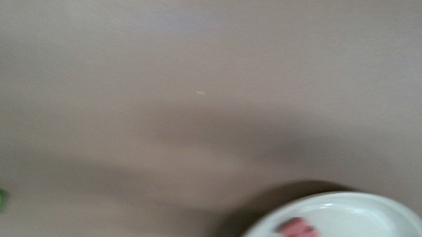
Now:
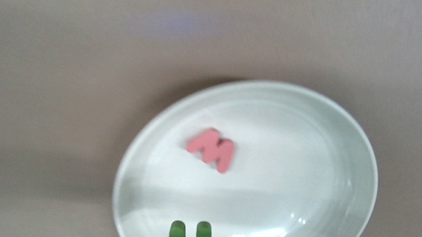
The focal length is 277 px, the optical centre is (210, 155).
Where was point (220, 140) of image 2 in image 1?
[306, 228]
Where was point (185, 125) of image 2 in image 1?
[283, 217]
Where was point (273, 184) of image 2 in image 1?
out of view
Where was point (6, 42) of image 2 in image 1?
[157, 151]
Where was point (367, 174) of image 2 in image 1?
out of view
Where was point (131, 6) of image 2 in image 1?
[255, 130]
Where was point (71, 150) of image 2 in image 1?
[184, 231]
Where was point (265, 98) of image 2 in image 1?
[349, 200]
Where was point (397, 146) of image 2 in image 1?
out of view
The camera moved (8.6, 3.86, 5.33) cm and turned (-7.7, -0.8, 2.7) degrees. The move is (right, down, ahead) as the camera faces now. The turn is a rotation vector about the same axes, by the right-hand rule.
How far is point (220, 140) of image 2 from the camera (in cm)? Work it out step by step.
In image 1: (306, 228)
Lens distortion: small
Corrected for the turn = (306, 228) rotated by (7.7, 0.8, -2.7) degrees = (310, 185)
Disparity in x = 310 - 220 = 90 px
Pixels from centre = 310 - 210 = 100 px
Depth = (focal length * move right - pixels from centre * move ahead) / disparity = (277 * 8.6 - 100 * 5.33) / 90 = (2382.2 - 533) / 90 = 1849.2 / 90 = 20.5 cm
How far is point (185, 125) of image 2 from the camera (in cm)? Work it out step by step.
In image 1: (283, 217)
Lens distortion: small
Corrected for the turn = (283, 217) rotated by (7.7, 0.8, -2.7) degrees = (288, 175)
Disparity in x = 288 - 185 = 103 px
Pixels from centre = 288 - 210 = 78 px
Depth = (focal length * move right - pixels from centre * move ahead) / disparity = (277 * 8.6 - 78 * 5.33) / 103 = (2382.2 - 415.74) / 103 = 1966.46 / 103 = 19.1 cm
